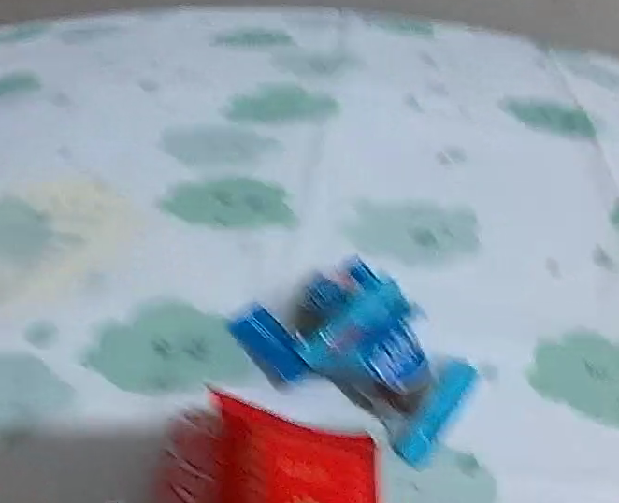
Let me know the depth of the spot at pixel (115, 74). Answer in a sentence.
Along the camera's viewing axis, the spot at pixel (115, 74) is 0.396 m out.
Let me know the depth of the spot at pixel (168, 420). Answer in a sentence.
Along the camera's viewing axis, the spot at pixel (168, 420) is 0.193 m out.
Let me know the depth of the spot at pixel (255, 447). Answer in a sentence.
Along the camera's viewing axis, the spot at pixel (255, 447) is 0.147 m out.
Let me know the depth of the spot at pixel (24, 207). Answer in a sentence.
Along the camera's viewing axis, the spot at pixel (24, 207) is 0.285 m out.
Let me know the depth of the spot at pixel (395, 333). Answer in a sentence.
Along the camera's viewing axis, the spot at pixel (395, 333) is 0.187 m out.
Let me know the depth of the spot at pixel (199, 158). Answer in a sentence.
Along the camera's viewing axis, the spot at pixel (199, 158) is 0.309 m out.
